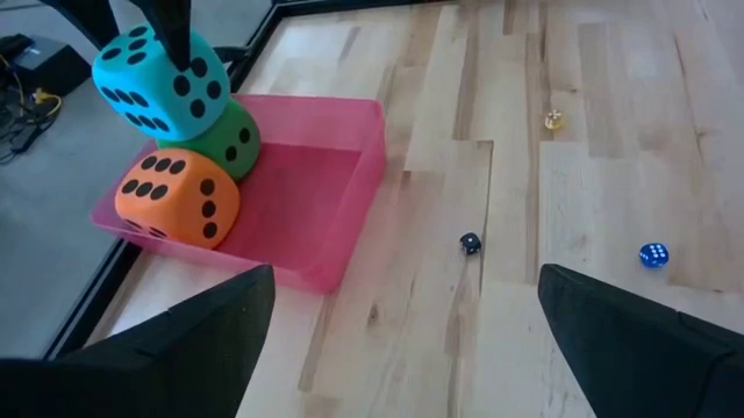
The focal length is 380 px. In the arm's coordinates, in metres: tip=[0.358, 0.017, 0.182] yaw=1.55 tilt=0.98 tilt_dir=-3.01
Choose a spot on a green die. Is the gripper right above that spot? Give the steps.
Green die: at (233, 138)
Where the gripper would land: (450, 395)
Gap right in the image ≈ -0.198 m
Gap up in the image ≈ 0.248 m
Image right, in the arm's axes = (cos(yaw), sin(yaw)) = (cos(1.55), sin(1.55)) = (0.021, 1.000)
Image up, in the arm's axes = (-sin(yaw), cos(yaw)) = (-1.000, 0.021)
Move = gap right × image right + gap up × image up = -0.198 × (0.021, 1.000) + 0.248 × (-1.000, 0.021) = (-0.252, -0.193) m
Goal = tip + move = (0.358, 0.017) + (-0.252, -0.193) = (0.106, -0.176) m
Distance to move = √((-0.252)² + (-0.193)²) = 0.317 m
Lined up (within 0.02 m)? 0.317 ≥ 0.02, so no
